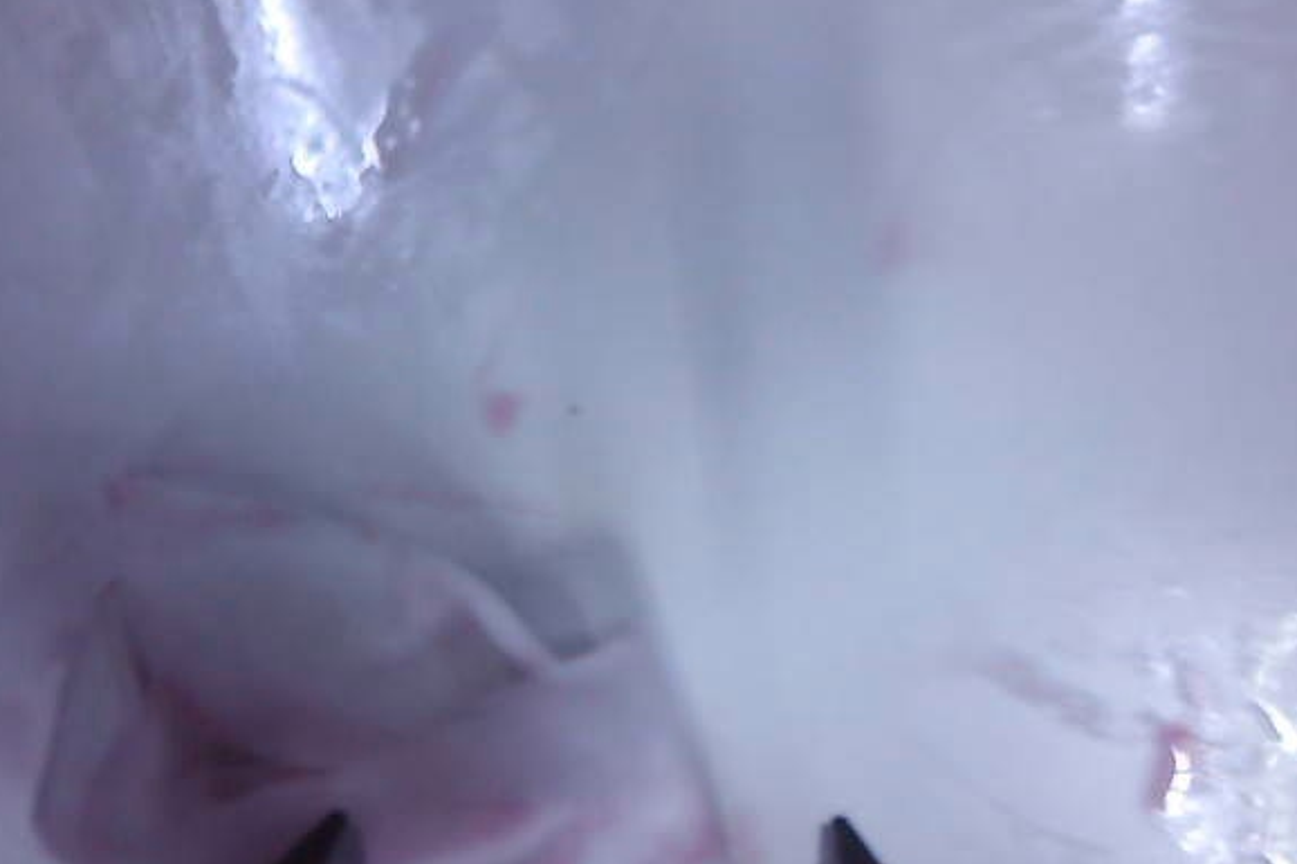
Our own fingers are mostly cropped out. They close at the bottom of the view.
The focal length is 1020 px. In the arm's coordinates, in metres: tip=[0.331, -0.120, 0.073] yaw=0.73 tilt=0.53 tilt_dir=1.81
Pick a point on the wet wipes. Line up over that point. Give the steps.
Wet wipes: pixel (378, 734)
Going straight down, the gripper lands at: (522, 671)
Error right in the image ≈ -0.019 m
Error up in the image ≈ -0.008 m
Image right, in the arm's axes = (cos(yaw), sin(yaw)) = (cos(0.73), sin(0.73)) = (0.745, 0.667)
Image up, in the arm's axes = (-sin(yaw), cos(yaw)) = (-0.667, 0.745)
Move = error right * image right + error up * image up = -0.019 * (0.745, 0.667) + (-0.008) * (-0.667, 0.745) = (-0.009, -0.019) m
New position = tip + move = (0.331, -0.120) + (-0.009, -0.019) = (0.322, -0.139) m
Distance to move = sqrt((-0.009)^2 + (-0.019)^2) = 0.021 m
Lined up to begin with (within 0.02 m)? 0.021 >= 0.02, so no
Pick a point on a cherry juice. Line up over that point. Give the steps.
Cherry juice: pixel (499, 414)
Going straight down, the gripper lands at: (522, 671)
Error right in the image ≈ -0.003 m
Error up in the image ≈ 0.037 m
Image right, in the arm's axes = (cos(yaw), sin(yaw)) = (cos(0.73), sin(0.73)) = (0.745, 0.667)
Image up, in the arm's axes = (-sin(yaw), cos(yaw)) = (-0.667, 0.745)
Move = error right * image right + error up * image up = -0.003 * (0.745, 0.667) + 0.037 * (-0.667, 0.745) = (-0.027, 0.026) m
New position = tip + move = (0.331, -0.120) + (-0.027, 0.026) = (0.304, -0.094) m
Distance to move = sqrt((-0.027)^2 + 0.026^2) = 0.037 m
Lined up to begin with (within 0.02 m)? 0.037 >= 0.02, so no
